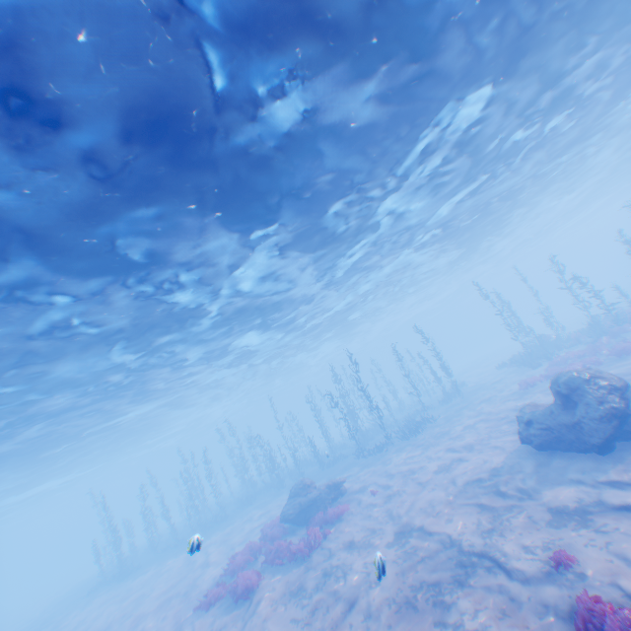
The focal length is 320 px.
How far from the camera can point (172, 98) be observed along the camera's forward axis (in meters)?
7.14

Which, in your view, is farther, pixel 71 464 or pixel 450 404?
pixel 71 464

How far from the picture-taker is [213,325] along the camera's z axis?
67.0ft

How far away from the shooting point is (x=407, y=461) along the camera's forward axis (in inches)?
735

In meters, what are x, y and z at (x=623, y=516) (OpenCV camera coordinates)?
(6.97, 4.54, 7.14)

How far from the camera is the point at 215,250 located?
13164 mm

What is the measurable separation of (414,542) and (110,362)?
17.5 meters

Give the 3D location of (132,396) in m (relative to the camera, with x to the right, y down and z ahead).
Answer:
(-15.05, 6.70, 25.97)

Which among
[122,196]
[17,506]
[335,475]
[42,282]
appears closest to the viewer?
[122,196]

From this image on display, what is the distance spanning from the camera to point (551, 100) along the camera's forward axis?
14969 mm

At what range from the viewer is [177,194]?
965 cm

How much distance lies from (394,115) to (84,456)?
48.3 meters

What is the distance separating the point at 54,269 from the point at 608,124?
32.4 m

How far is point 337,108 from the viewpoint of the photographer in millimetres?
9570

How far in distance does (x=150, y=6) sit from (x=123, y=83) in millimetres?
1496

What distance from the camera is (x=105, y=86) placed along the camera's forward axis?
20.9 ft

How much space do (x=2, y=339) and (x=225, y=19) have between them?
13.3m

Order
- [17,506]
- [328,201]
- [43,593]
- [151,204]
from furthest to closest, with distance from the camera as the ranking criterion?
1. [17,506]
2. [43,593]
3. [328,201]
4. [151,204]

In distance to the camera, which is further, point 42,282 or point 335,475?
point 335,475

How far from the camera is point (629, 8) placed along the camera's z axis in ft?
38.4

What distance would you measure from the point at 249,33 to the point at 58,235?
24.0ft

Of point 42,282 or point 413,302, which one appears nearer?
point 42,282

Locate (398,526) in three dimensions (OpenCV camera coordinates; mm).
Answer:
(3115, 7908, 11797)
